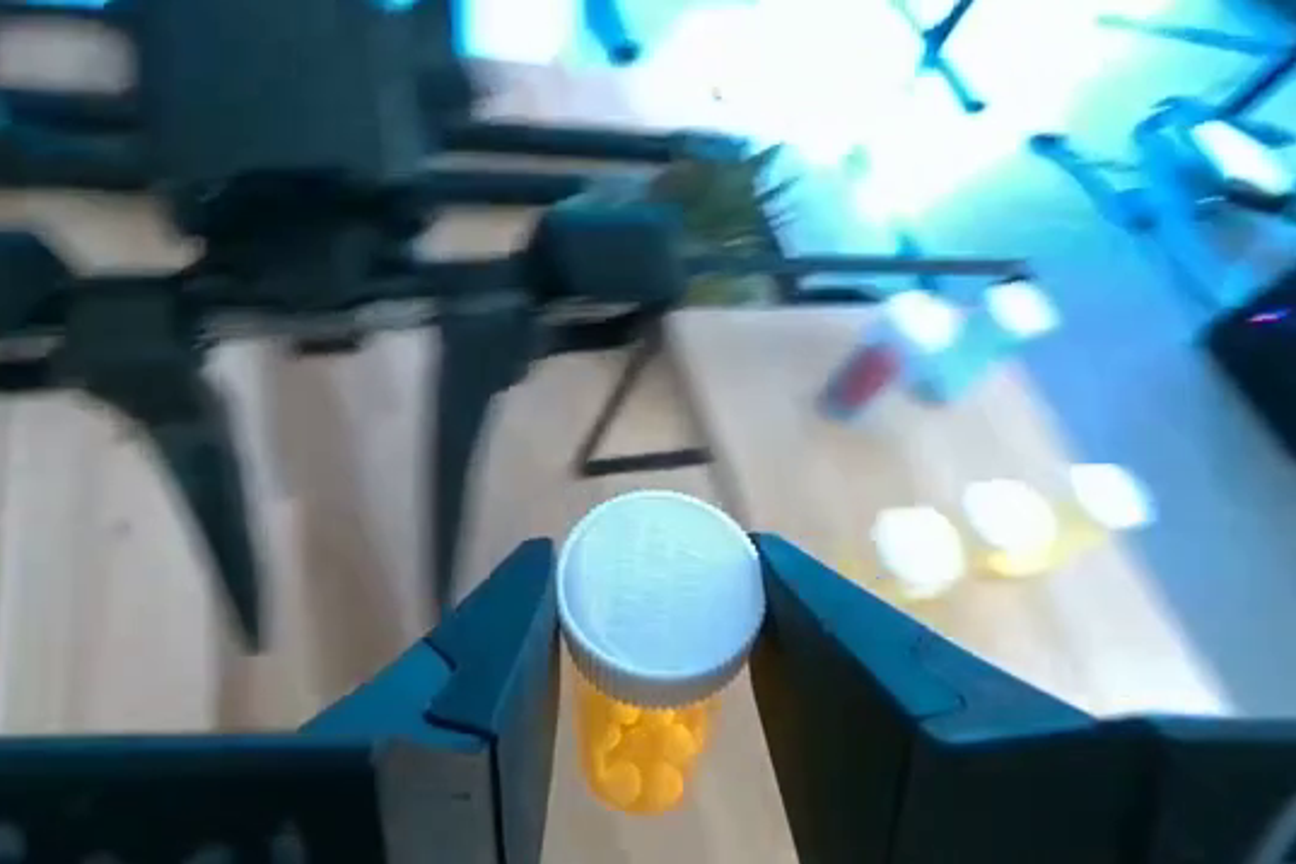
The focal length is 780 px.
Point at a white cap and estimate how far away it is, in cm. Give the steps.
Pixel: (660, 590)
Edge pixels: (661, 493), (661, 705)
Size in pixels = 705 - 493 = 212 px
True size ≈ 2.7 cm
Distance = focal length * true size / size in pixels = 780 * 2.7 / 212 = 9.9 cm
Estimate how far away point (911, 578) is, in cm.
24.1
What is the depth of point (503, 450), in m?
0.469
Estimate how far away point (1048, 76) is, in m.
3.148
